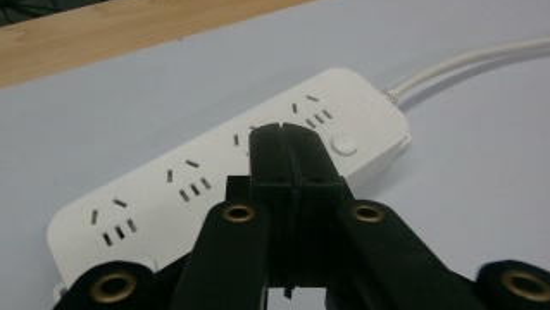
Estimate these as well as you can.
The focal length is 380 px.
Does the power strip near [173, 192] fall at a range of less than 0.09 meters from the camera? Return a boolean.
false
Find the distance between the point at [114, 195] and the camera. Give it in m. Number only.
0.183
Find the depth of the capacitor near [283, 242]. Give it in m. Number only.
no capacitor in this image
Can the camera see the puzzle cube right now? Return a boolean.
false
